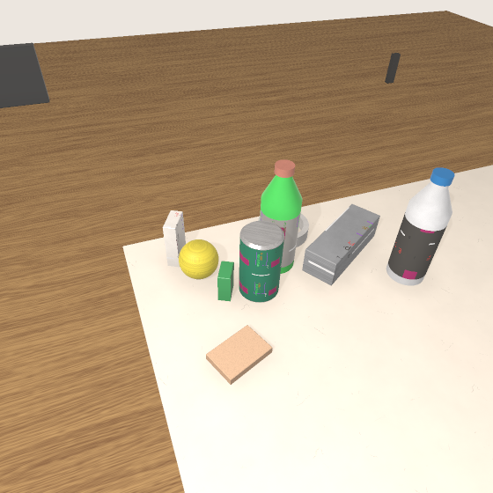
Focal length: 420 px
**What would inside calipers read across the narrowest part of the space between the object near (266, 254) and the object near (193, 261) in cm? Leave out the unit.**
4.0

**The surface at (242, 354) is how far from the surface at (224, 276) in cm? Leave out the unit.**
12.2

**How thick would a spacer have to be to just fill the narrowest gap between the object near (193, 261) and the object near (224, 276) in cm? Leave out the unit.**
1.2

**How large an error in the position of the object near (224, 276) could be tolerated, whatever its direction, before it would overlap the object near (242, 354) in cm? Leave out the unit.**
6.1

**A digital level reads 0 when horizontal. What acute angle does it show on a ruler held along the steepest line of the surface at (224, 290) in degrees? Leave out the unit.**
90

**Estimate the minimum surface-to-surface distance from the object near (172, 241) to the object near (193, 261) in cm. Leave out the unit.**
0.5

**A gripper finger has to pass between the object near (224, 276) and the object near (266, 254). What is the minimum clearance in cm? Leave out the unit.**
0.9

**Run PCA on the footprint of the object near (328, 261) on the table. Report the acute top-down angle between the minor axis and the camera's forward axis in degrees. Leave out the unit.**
52

